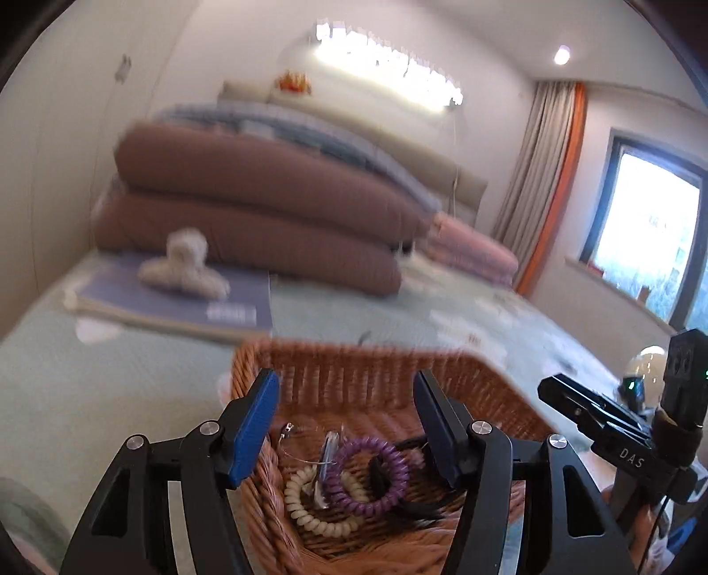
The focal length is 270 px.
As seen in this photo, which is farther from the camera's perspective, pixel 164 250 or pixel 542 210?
pixel 542 210

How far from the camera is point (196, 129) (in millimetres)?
335

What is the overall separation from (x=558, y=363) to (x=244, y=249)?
82.9 centimetres

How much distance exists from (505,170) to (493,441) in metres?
2.548

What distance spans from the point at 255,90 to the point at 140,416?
1600 millimetres

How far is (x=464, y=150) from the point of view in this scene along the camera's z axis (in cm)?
172.4

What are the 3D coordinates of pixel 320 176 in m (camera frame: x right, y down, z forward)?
(-0.048, -0.216, 0.430)

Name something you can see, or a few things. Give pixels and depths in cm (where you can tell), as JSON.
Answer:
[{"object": "window", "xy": [655, 248]}, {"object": "brown wicker basket", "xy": [354, 367], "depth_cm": 23.7}, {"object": "thin silver necklace", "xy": [288, 428]}, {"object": "purple coil hair tie", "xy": [374, 473]}, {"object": "purple notebook", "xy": [177, 301], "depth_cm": 28.6}, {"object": "cream coil tie", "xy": [310, 509]}]

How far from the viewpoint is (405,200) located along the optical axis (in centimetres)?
53.2

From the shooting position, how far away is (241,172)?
14.56 inches

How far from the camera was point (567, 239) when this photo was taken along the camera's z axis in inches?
61.23

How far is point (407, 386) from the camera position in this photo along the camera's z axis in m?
0.267

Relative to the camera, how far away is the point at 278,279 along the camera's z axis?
467 millimetres

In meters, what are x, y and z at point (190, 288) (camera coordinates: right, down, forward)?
(-0.196, -0.018, 0.299)

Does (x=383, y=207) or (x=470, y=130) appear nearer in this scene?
(x=383, y=207)

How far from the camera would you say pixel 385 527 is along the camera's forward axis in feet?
0.455

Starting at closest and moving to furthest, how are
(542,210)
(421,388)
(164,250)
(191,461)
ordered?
1. (191,461)
2. (421,388)
3. (164,250)
4. (542,210)

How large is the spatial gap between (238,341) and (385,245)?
379 millimetres
